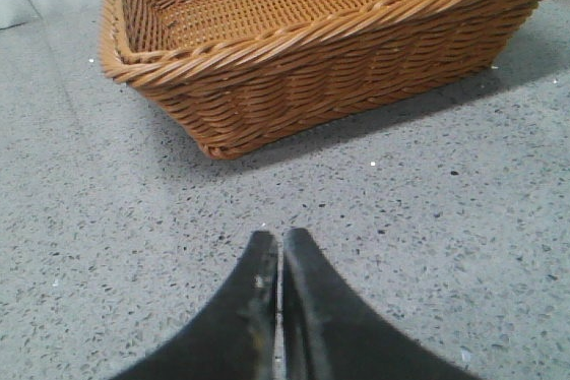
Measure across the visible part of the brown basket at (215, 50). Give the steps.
Actual span ≈ 20.4 cm
Edge pixels: (101, 41), (505, 41)
Span in the image = 505 − 101 = 404 px
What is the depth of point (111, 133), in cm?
30.6
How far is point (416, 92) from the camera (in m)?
0.274
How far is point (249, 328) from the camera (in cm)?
7.1
